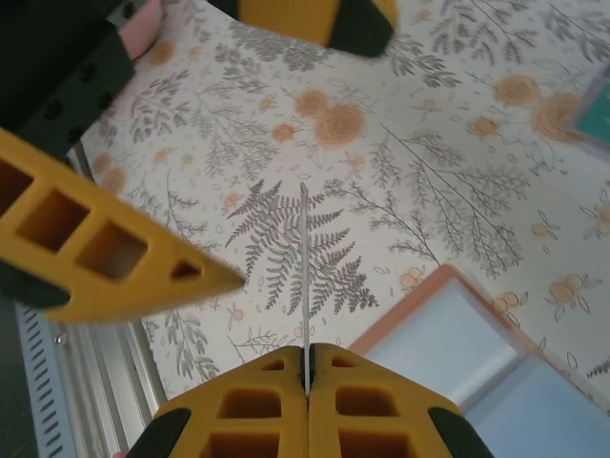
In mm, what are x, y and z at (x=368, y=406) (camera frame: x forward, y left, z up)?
(73, -12, -35)

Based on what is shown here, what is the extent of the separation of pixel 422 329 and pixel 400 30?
10.78 inches

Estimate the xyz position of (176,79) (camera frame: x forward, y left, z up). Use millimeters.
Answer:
(446, 154, 177)

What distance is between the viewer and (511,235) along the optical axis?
258 millimetres

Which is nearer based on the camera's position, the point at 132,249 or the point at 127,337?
the point at 132,249

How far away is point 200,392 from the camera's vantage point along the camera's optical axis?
69 millimetres

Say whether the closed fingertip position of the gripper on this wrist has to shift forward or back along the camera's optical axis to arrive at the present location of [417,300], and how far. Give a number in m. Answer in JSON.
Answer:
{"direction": "forward", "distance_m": 0.168}

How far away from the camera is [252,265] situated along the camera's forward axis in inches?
12.77

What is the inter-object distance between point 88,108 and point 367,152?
233 mm

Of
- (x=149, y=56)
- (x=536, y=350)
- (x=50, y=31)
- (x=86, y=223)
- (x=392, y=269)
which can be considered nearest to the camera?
(x=86, y=223)

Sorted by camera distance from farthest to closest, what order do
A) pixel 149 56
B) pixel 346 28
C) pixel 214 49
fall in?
pixel 149 56 > pixel 214 49 > pixel 346 28

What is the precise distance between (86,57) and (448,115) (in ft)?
0.878

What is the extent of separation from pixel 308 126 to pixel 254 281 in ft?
0.496

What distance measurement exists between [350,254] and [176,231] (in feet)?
0.583

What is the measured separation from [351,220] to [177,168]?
20.3 cm

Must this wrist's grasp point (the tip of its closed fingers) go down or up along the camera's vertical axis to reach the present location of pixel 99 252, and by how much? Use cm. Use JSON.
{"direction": "up", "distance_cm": 2.9}

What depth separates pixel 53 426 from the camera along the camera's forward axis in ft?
1.118

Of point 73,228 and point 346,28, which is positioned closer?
point 73,228

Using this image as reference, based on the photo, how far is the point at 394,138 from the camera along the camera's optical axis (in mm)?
316

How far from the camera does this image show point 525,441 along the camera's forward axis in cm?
21.3

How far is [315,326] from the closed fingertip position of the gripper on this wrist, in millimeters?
197

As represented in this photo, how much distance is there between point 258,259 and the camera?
0.324 metres

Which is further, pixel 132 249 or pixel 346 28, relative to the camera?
pixel 346 28

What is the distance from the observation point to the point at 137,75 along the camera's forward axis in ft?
1.569

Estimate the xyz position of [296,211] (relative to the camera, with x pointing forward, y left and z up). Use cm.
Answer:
(32.7, 0.8, 1.5)

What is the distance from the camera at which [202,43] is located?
0.452m

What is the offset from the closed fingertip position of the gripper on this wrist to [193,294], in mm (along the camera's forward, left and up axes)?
(-10, 26, 19)
